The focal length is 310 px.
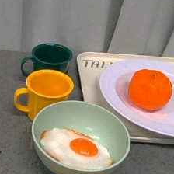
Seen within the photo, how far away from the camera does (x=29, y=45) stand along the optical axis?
27.90 inches

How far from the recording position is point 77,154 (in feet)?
1.436

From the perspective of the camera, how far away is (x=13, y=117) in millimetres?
515

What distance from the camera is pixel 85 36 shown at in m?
0.699

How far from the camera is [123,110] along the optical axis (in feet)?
1.839

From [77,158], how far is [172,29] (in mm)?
412

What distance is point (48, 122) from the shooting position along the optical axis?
465mm

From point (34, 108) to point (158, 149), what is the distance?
0.677ft

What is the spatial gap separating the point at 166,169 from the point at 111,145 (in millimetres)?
92

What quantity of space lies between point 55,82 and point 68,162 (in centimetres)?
15.5

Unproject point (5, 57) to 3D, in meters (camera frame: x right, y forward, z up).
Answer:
(-0.183, 0.677, 0.065)

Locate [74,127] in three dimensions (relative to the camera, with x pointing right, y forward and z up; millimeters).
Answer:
(-20, 485, -63)

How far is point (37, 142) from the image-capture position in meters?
0.406

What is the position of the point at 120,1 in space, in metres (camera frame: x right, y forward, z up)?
(0.068, 0.674, 0.179)

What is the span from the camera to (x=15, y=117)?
51.6 cm

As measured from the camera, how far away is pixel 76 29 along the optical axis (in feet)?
2.253
